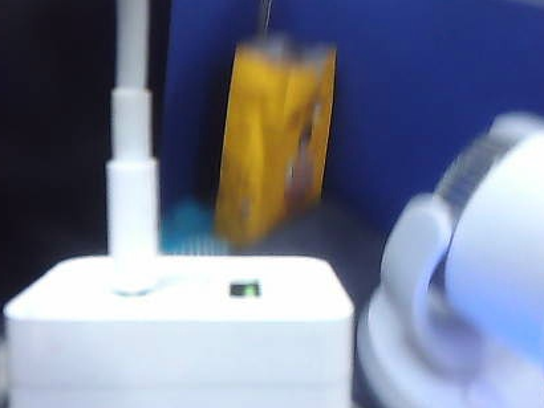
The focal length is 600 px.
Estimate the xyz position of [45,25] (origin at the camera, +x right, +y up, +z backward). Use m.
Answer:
(-0.151, 0.119, -0.392)

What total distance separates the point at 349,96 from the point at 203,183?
0.26 m

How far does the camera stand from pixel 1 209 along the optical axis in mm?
428

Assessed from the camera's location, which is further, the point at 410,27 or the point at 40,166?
the point at 410,27

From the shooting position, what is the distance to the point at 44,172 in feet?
1.48

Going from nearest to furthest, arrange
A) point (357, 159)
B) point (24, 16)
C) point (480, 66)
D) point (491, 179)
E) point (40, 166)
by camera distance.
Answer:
point (24, 16), point (40, 166), point (491, 179), point (480, 66), point (357, 159)

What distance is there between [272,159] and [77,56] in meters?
0.38

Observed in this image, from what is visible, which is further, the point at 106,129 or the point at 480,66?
the point at 480,66

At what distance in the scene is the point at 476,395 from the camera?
60.6cm

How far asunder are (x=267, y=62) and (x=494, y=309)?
38.8 centimetres

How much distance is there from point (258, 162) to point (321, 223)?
0.437 feet

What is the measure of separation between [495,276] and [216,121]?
1.627ft

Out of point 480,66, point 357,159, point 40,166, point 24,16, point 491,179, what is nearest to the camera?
point 24,16

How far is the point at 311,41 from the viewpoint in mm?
843

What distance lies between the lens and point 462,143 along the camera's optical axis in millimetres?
770

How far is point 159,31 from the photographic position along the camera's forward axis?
49.7 cm

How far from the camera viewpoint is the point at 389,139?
828mm

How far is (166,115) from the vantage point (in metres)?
0.77

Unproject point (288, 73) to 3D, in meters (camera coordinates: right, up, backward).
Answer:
(0.020, 0.158, -0.718)

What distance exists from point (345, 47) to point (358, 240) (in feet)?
0.88

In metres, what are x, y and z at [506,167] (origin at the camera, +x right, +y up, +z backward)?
(0.195, 0.031, -0.508)

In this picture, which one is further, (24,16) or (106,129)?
(106,129)

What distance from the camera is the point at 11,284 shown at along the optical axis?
472 mm
